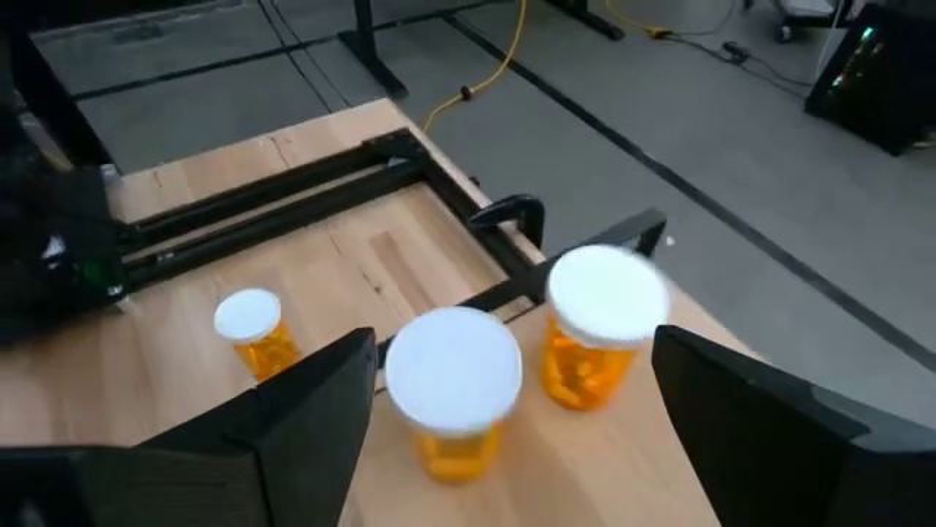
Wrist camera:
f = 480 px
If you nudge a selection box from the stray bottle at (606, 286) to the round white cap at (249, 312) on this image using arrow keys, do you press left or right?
Left

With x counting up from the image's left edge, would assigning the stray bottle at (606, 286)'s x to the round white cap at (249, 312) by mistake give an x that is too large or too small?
Too large

